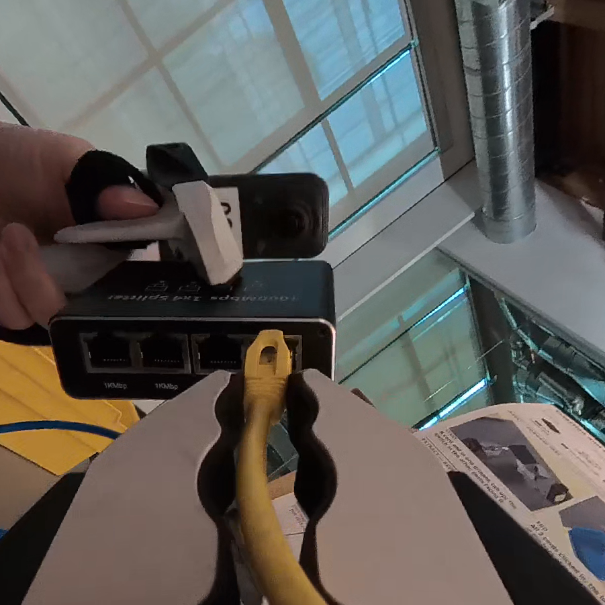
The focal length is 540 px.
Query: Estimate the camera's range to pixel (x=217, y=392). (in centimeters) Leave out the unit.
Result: 12
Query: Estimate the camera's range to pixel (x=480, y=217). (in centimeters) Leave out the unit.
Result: 395
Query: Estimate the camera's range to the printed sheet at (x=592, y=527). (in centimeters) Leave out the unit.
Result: 48
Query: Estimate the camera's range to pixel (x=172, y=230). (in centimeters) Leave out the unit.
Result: 19
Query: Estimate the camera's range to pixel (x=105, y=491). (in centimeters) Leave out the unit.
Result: 8
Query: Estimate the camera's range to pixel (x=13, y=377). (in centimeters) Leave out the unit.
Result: 44
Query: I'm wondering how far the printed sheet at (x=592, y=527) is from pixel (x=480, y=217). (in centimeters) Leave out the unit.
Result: 365
